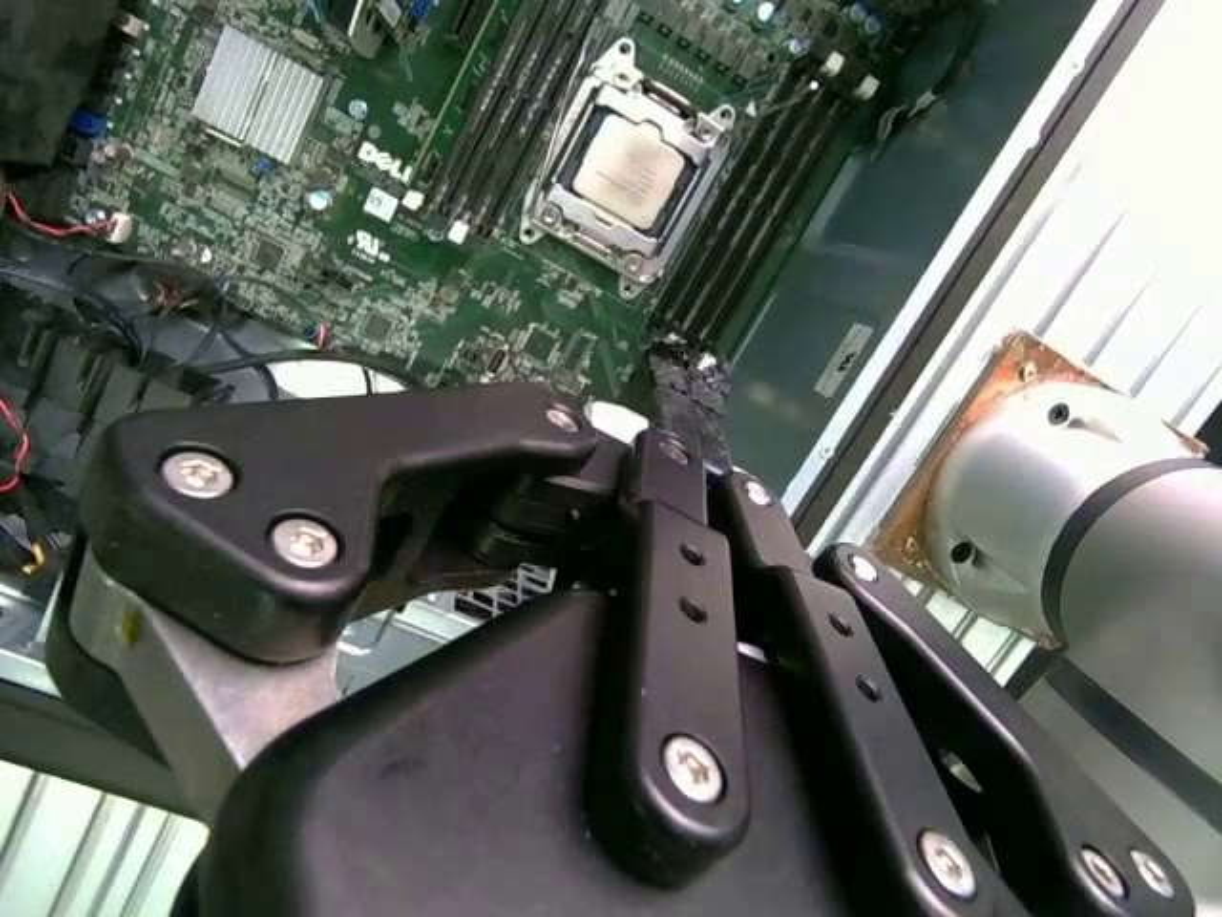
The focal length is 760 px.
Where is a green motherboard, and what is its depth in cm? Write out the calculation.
Location: (358, 167)
Endpoints: (77, 198), (720, 198)
Size in the image = 720 − 77 = 643 px
Real size ≈ 29.7 cm
Depth = focal length × real size / size in the image = 760 × 29.7 / 643 = 35.1 cm
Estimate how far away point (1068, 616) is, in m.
0.37
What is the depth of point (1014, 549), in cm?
39.5
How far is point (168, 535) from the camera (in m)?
0.07
